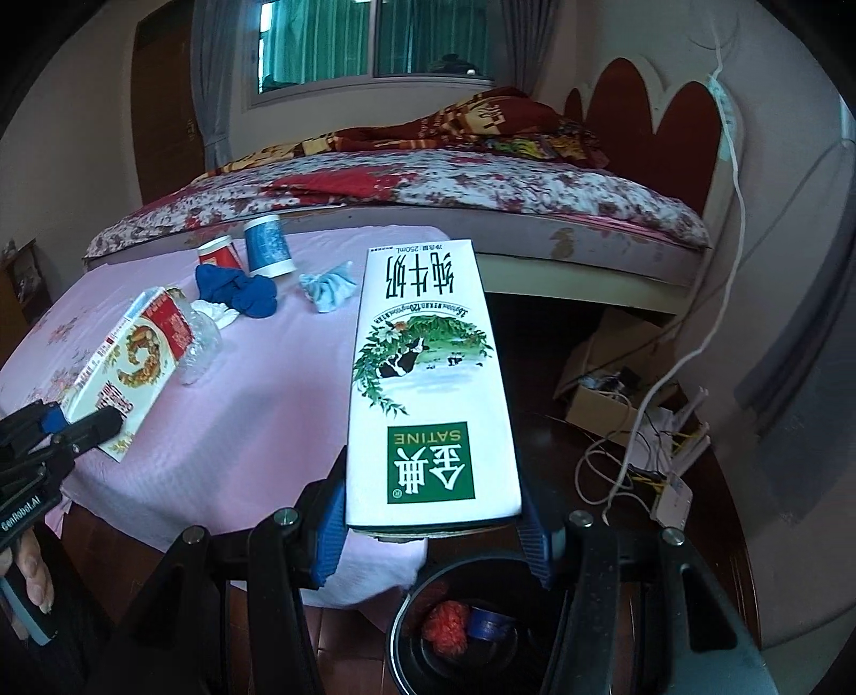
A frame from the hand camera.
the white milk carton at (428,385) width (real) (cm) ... 5.1
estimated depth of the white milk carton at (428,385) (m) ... 0.108
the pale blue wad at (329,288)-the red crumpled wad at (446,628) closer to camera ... pale blue wad
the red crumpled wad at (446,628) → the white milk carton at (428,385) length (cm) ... 51.7
